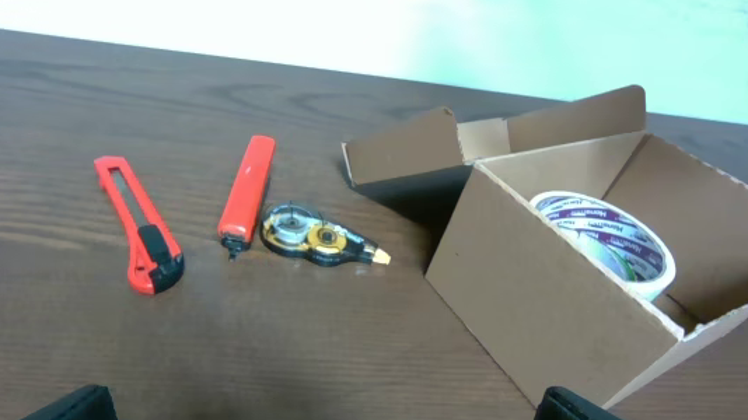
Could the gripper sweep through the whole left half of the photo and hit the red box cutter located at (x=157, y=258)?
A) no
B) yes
B)
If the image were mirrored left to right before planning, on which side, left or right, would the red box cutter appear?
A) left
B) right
B)
